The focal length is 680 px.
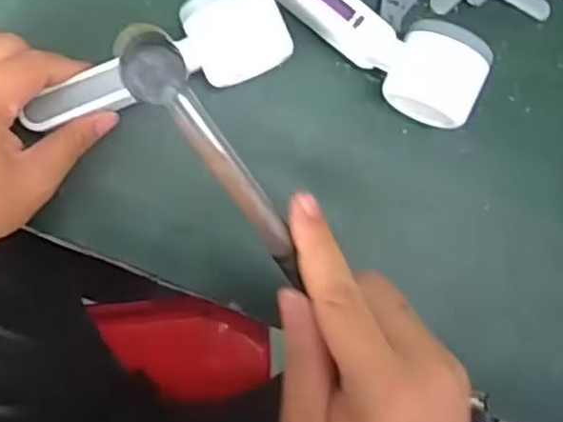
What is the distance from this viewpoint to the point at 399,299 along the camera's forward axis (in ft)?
1.049

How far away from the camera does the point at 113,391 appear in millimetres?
520

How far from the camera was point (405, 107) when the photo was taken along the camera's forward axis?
0.449 metres

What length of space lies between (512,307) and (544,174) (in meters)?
0.100

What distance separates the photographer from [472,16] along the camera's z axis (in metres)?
0.476

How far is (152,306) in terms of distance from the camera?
0.772 metres

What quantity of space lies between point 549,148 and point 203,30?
0.876ft

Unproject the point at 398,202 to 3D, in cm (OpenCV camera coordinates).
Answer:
(8.4, -0.7, 48.6)

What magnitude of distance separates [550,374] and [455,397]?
0.720 ft

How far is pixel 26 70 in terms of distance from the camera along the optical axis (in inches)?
14.41

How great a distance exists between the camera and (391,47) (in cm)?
44.0

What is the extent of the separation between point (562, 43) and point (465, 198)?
5.39 inches

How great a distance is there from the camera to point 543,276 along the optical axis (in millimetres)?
500

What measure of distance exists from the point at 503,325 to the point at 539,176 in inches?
4.40

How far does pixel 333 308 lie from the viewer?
0.979 ft

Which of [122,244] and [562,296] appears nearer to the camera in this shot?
[122,244]

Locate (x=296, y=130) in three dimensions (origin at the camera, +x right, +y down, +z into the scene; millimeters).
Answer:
(11, -56, 461)

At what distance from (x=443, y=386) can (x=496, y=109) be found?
0.819 ft

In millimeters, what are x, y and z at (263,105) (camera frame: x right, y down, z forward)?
(-12, -72, 453)
